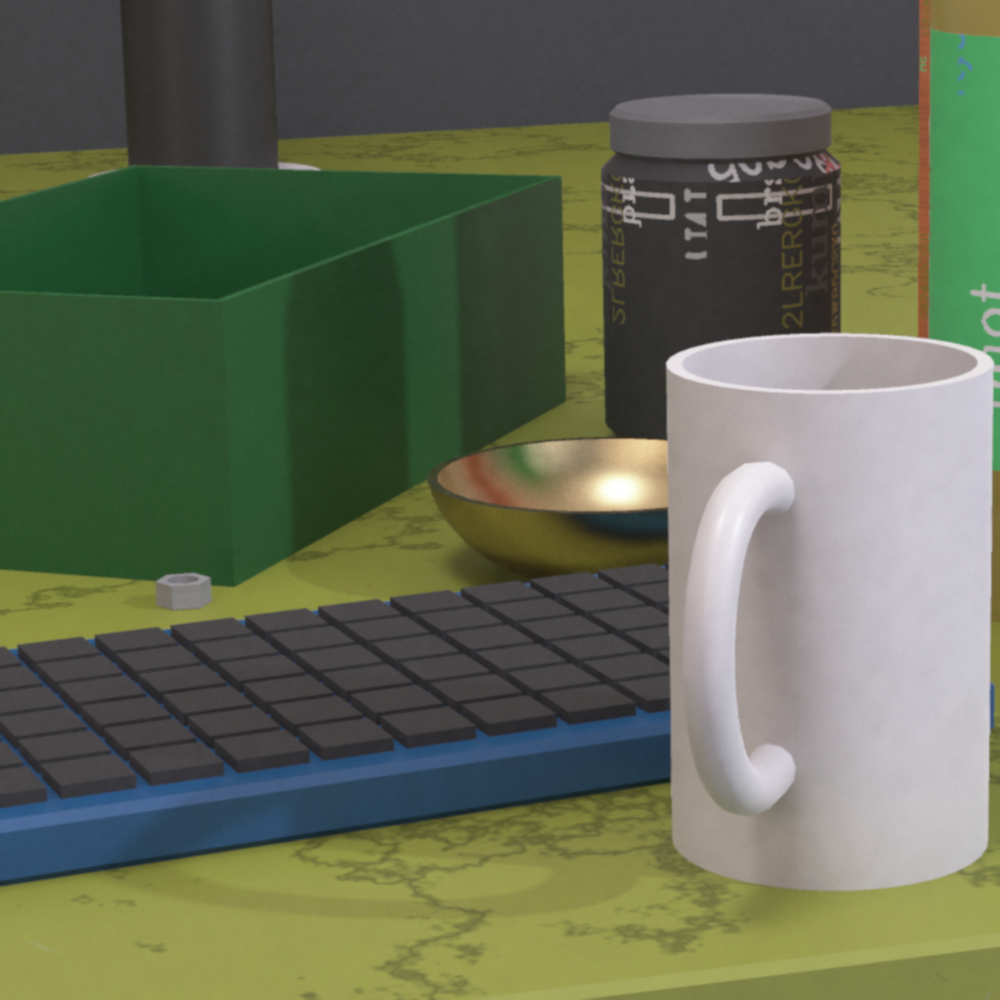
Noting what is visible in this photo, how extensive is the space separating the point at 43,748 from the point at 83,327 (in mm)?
222

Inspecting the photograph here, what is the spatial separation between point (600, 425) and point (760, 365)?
412 millimetres

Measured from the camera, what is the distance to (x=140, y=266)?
3.838 feet

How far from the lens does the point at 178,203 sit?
1.160m

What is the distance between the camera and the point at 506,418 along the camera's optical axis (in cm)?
107.1

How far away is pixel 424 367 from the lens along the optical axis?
100.1 centimetres

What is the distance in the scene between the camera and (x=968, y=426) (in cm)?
62.6

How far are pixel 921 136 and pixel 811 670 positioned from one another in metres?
0.361

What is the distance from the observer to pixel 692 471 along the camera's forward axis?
0.633m

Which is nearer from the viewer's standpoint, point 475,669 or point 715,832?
point 715,832

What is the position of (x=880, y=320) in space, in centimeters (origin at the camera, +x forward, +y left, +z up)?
(127.1, -15.1, 7.1)

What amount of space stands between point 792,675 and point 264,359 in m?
0.300

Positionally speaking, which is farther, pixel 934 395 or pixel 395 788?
pixel 395 788

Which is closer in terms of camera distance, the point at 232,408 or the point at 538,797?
the point at 538,797

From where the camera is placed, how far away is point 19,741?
2.259 ft

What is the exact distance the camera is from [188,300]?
2.845 feet

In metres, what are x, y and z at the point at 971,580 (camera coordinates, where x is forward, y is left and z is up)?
(0.634, -0.093, -0.016)
